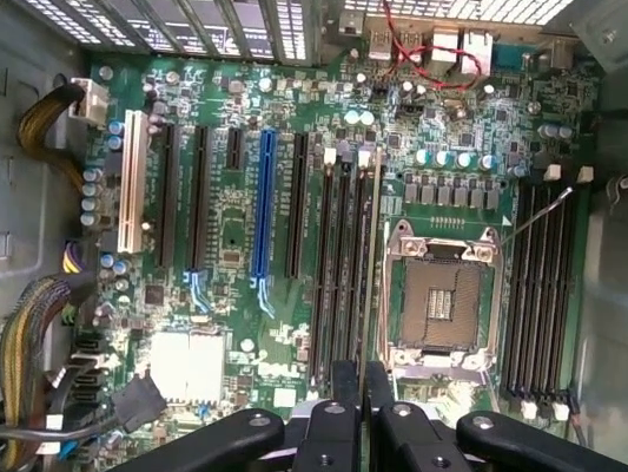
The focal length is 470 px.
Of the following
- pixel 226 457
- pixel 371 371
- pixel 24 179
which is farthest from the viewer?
pixel 24 179

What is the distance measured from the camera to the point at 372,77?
28.9 cm

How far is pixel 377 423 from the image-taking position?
0.11m

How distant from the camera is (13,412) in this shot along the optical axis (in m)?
0.21

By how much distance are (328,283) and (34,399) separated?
166 mm

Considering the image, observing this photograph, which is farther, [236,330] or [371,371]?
[236,330]

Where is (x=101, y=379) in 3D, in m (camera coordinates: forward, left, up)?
(0.292, 0.134, -0.091)

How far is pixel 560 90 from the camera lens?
291mm

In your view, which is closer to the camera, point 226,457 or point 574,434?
point 226,457

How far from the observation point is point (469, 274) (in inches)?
11.51

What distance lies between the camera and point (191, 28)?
25.0 centimetres

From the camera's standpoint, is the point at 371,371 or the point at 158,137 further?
the point at 158,137

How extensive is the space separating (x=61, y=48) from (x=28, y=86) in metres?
0.04

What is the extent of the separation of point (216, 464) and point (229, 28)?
0.734ft

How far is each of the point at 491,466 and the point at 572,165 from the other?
24.9 cm

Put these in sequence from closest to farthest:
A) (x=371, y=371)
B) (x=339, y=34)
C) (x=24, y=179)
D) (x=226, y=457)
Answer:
(x=226, y=457), (x=371, y=371), (x=24, y=179), (x=339, y=34)

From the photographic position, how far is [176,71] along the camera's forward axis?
289 millimetres

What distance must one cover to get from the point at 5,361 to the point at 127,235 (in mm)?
94

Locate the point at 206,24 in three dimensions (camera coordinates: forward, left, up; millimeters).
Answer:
(244, 56, 111)

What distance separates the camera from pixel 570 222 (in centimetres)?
29.0

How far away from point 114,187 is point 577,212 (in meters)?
0.29

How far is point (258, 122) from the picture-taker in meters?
0.29

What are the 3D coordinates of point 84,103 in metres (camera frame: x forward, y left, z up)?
(0.263, 0.130, 0.075)
